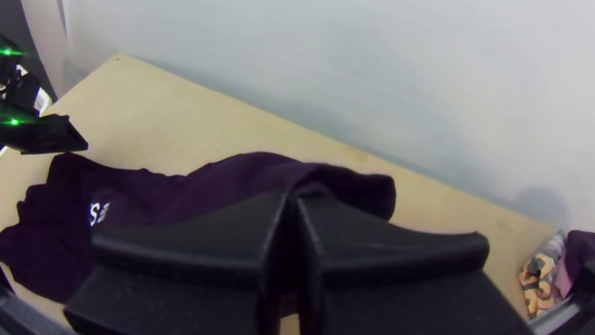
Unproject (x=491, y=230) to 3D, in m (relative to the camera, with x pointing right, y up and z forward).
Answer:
(0.327, -0.122, 0.386)

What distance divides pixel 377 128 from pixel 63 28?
1.018 m

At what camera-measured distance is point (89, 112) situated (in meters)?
0.428

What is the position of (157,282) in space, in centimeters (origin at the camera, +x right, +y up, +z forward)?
(-2.2, -2.0, 3.9)

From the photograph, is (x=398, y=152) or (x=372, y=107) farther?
(x=398, y=152)

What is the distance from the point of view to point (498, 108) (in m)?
0.347

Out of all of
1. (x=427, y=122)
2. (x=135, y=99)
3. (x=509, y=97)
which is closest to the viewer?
(x=509, y=97)

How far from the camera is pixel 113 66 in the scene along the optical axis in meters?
0.517

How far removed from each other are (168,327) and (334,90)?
438 mm

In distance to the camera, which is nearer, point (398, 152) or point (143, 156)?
point (143, 156)

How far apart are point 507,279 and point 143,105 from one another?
2.305 ft

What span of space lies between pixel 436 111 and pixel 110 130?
55.1 centimetres

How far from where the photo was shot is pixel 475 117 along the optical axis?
37.5 centimetres

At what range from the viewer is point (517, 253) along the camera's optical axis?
359 mm

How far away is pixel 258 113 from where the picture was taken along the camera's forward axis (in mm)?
482

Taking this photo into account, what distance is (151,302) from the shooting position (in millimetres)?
35

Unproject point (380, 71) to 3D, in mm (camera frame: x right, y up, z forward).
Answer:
(124, 139, 384)

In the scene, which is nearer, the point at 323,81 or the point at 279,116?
the point at 323,81

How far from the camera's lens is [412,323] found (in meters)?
0.034

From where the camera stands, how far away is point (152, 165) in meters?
0.390

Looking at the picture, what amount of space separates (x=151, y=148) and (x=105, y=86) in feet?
0.751

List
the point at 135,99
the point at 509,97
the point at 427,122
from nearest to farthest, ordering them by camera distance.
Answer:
the point at 509,97, the point at 427,122, the point at 135,99

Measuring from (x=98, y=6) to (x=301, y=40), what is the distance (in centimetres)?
53.8
